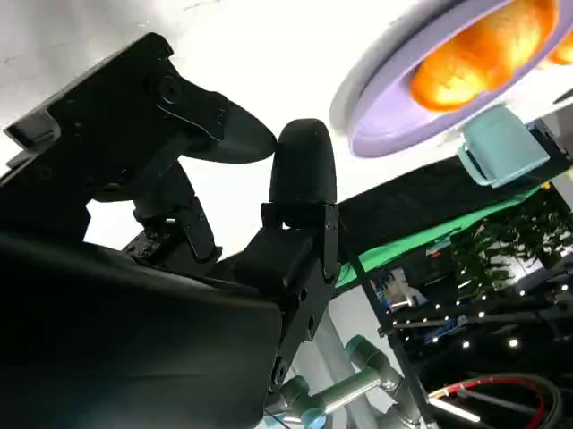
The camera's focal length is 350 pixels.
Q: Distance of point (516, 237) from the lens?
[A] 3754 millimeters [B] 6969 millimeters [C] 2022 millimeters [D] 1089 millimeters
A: A
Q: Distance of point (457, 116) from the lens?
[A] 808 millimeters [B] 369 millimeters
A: B
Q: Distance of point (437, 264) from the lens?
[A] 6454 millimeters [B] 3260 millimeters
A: B
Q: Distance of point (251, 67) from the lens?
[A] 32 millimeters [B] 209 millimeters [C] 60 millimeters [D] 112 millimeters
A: B
